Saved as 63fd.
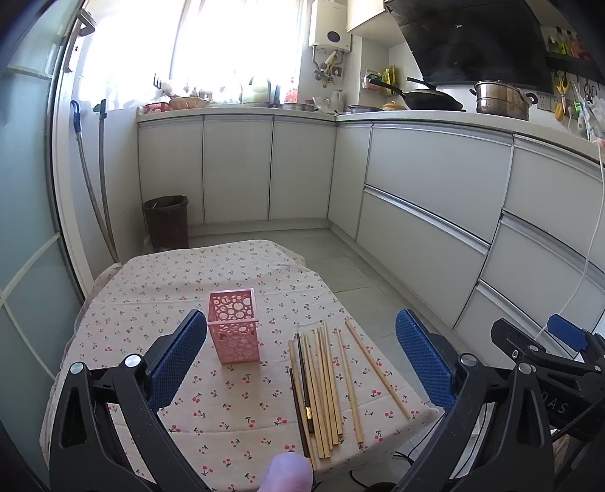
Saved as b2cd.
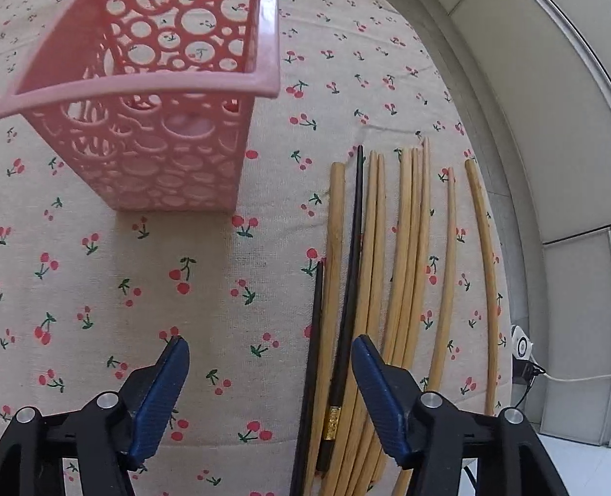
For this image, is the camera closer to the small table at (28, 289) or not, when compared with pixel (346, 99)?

Yep.

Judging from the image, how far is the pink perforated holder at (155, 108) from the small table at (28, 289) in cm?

13.5

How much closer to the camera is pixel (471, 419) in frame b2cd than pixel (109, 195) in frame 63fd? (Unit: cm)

65.1

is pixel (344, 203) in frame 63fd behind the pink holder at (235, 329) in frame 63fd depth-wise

Yep.

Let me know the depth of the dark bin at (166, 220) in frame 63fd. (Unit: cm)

97.7

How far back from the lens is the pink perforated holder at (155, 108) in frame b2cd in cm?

6.5

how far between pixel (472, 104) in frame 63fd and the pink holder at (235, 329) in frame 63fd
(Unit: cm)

149.0

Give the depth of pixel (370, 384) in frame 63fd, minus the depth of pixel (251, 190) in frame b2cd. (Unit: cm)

15.5

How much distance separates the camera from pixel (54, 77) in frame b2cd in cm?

5.8

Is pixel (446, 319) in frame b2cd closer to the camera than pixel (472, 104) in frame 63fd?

Yep.

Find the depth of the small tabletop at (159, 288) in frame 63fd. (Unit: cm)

48.0

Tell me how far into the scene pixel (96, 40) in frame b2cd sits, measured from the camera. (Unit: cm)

7.5

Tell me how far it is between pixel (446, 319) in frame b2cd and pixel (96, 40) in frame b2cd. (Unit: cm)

23.7

